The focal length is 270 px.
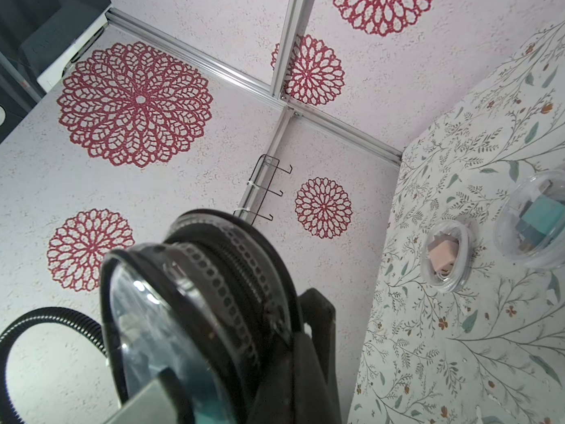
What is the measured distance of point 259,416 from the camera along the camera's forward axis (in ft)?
0.211

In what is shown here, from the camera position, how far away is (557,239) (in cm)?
26.5

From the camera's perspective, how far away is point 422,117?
0.699 meters

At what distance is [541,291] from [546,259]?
3.9cm

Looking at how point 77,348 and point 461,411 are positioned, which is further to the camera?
point 77,348

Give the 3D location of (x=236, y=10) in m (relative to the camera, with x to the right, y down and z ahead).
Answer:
(-0.110, -0.456, 0.640)

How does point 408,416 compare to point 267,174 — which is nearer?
point 408,416

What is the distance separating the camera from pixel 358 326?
2.271ft

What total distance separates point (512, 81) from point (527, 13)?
11.6 cm

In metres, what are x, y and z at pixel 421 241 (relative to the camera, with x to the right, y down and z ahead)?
(0.280, 0.053, 0.542)

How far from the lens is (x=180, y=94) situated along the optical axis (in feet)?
2.551

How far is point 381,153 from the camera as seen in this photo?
2.764ft

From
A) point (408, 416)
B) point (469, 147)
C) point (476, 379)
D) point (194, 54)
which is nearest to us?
point (476, 379)

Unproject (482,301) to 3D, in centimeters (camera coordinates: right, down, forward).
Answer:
(26.9, 11.1, 36.1)

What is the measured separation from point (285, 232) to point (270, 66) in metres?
0.434

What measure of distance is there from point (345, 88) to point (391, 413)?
67.3cm

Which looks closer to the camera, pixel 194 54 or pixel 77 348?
pixel 77 348

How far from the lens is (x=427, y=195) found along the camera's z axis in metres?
0.579

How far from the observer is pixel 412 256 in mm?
554

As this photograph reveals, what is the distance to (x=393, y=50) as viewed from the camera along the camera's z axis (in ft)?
1.908

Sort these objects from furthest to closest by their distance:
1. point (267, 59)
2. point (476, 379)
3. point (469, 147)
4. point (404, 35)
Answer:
1. point (267, 59)
2. point (404, 35)
3. point (469, 147)
4. point (476, 379)

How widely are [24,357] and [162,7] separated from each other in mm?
805

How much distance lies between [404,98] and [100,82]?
31.96 inches
